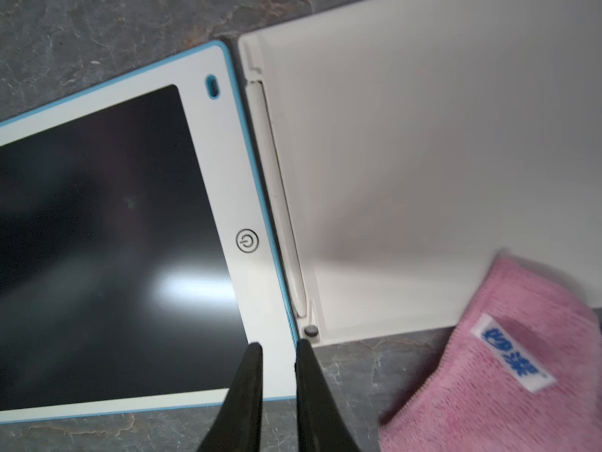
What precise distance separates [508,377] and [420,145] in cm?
11.2

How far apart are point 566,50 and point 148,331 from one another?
24.8cm

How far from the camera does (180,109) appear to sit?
0.125 m

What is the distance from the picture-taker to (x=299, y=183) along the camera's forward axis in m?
0.131

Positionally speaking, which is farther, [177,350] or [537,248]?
[177,350]

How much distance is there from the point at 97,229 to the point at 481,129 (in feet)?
0.682

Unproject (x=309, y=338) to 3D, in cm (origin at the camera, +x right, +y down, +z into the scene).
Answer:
(0.4, 6.1, 15.0)

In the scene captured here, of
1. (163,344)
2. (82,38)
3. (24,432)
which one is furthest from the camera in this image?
(24,432)

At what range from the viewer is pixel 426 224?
132 mm

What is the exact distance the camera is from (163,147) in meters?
0.129

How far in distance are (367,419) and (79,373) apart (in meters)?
0.197

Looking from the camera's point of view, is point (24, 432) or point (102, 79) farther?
point (24, 432)

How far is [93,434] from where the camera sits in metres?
0.179

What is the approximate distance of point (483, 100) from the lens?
119 millimetres

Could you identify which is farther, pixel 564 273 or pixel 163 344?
pixel 163 344

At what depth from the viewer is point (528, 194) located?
127mm

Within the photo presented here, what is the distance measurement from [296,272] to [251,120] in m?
0.079

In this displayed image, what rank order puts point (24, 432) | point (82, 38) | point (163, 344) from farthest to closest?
point (24, 432), point (163, 344), point (82, 38)

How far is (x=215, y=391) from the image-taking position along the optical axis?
0.531ft

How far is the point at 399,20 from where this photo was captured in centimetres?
11.4

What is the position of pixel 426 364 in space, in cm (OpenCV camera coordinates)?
(6.9, 7.2, 15.0)

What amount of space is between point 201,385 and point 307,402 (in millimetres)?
129

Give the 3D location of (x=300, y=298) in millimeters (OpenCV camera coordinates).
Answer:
(-1, 38, 145)
